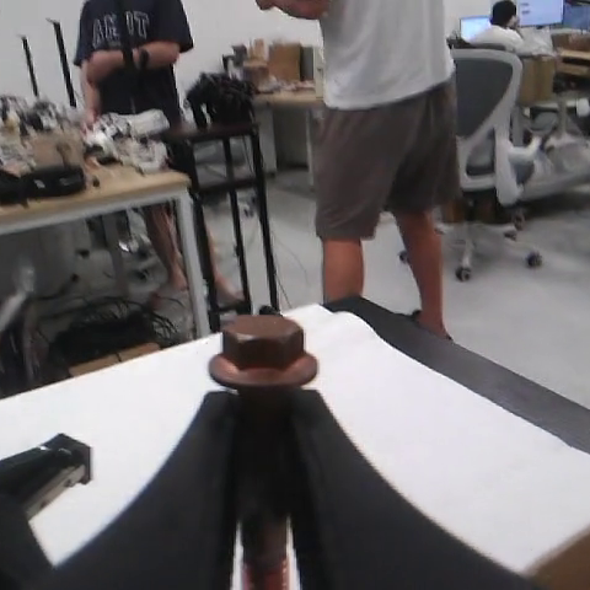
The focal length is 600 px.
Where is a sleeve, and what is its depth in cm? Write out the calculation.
Pixel: (173, 30)
Edge pixels: (154, 26), (188, 26)
Span in pixels = 188 - 154 = 34 px
Physical span ≈ 14.8 cm
Distance from the camera = focal length * physical span / span in pixels = 600 * 14.8 / 34 = 261.2 cm
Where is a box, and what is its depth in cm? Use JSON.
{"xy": [536, 89], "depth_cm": 304.5}
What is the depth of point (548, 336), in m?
2.251
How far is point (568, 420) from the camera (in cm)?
57.4
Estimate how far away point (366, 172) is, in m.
1.685
